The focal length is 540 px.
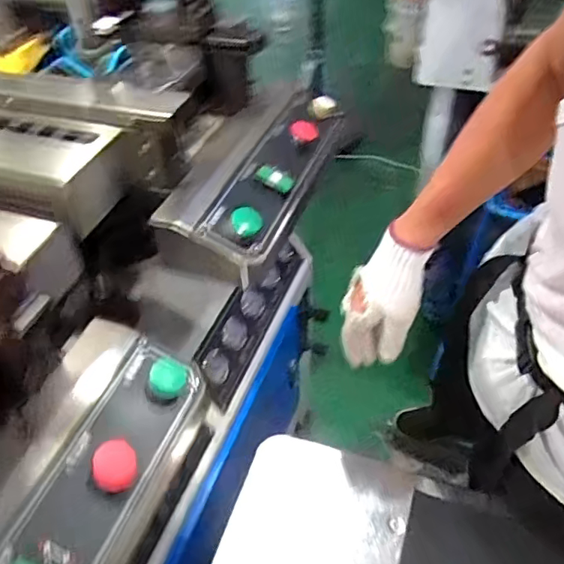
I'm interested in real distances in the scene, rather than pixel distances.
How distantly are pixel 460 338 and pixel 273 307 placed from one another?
714 millimetres

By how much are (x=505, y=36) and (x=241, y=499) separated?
96.8cm

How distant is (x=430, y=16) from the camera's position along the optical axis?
1048 mm

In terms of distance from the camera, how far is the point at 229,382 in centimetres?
89.2

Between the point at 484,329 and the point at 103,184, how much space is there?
480 millimetres

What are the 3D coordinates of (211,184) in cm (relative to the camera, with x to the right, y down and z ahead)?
(-9.7, -13.3, 74.2)

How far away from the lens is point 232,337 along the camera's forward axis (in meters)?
0.917

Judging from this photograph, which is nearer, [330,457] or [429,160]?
[330,457]

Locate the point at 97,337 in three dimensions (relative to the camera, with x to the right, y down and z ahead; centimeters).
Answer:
(-20.8, 6.2, 58.9)

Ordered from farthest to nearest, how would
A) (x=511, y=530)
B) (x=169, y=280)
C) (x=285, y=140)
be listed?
1. (x=169, y=280)
2. (x=285, y=140)
3. (x=511, y=530)

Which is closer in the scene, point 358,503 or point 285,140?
point 358,503

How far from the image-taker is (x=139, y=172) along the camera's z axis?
28.09 inches

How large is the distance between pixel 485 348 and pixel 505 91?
257 millimetres

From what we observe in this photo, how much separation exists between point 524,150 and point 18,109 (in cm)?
63.3

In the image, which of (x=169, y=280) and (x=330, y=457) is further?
(x=169, y=280)

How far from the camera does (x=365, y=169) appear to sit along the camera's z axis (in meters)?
2.329

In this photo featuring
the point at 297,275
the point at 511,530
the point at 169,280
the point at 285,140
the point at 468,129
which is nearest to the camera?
the point at 468,129

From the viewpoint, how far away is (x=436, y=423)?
1410mm

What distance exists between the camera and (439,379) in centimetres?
149.1

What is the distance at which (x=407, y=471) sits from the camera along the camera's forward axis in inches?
54.73

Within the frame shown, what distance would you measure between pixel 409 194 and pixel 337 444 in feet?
4.521

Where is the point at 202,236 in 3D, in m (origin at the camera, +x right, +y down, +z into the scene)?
(-0.101, -0.056, 0.677)

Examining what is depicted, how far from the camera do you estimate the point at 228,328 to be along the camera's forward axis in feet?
2.981
